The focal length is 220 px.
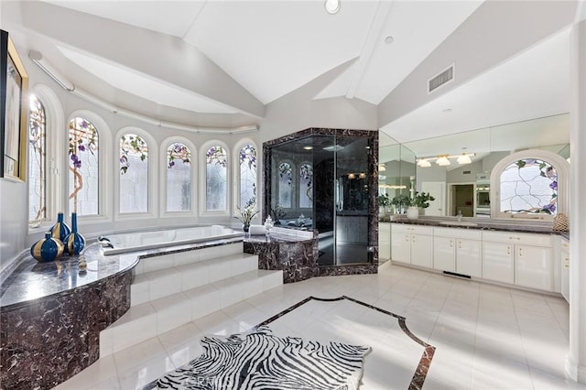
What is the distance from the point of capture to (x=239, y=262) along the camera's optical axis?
10.1ft

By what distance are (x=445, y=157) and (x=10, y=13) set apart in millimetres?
5776

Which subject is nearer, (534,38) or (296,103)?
(534,38)

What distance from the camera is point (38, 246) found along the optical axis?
2.07 meters

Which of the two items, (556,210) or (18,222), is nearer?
(18,222)

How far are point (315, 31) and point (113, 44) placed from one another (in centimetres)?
236

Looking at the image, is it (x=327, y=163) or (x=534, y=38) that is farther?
(x=327, y=163)

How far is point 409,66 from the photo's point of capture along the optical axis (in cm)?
305

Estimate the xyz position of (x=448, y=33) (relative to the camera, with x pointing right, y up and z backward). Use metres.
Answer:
(1.76, 1.83, -2.51)

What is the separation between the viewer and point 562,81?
2256 mm

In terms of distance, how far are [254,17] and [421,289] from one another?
423cm

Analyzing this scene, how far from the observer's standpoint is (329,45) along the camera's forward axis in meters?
2.95

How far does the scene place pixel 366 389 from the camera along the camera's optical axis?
57.5 inches

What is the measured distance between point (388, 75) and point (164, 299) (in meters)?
4.03

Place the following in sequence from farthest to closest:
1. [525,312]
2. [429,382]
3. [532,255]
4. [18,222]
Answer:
[532,255]
[525,312]
[18,222]
[429,382]

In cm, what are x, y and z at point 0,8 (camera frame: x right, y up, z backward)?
(-229, 146, -174)

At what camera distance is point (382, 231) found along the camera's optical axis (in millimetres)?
4191

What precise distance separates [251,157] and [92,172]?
2667 millimetres

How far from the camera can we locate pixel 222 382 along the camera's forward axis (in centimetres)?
150

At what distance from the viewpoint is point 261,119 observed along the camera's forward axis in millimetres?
4547

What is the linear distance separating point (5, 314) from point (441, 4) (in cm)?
424

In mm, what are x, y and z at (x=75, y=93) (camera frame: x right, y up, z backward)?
(-2897, 1348, -2957)

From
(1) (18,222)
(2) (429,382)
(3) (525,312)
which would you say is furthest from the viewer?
(3) (525,312)
